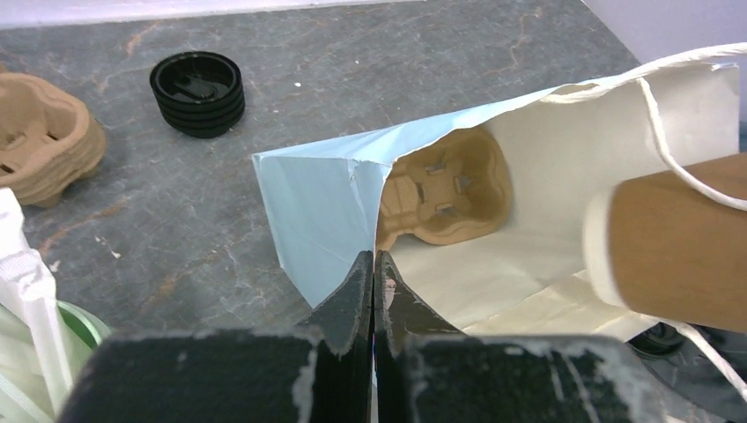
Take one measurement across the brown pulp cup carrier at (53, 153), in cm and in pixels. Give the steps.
Physical size ≈ 10.8 cm
Edge pixels: (53, 85), (53, 204)
Size in the image = 204 - 85 = 119 px
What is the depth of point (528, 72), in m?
0.62
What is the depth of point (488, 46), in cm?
62.8
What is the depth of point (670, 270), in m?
0.15
